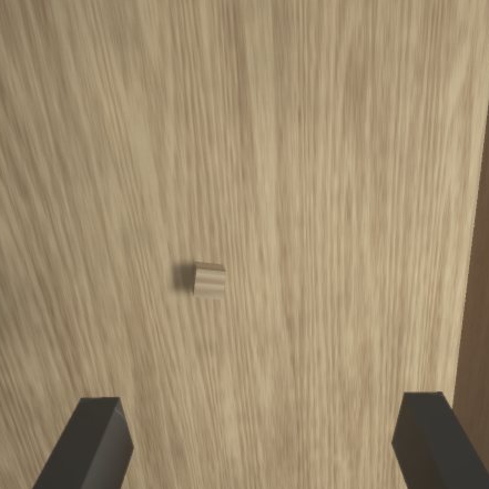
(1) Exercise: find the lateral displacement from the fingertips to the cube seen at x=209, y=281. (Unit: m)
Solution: Left 0.035 m
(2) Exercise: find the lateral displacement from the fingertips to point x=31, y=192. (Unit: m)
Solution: Left 0.141 m
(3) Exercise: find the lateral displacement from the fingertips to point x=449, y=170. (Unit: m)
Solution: Right 0.146 m
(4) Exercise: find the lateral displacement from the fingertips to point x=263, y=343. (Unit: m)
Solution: Right 0.002 m
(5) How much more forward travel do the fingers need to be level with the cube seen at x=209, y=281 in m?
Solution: 0.147 m
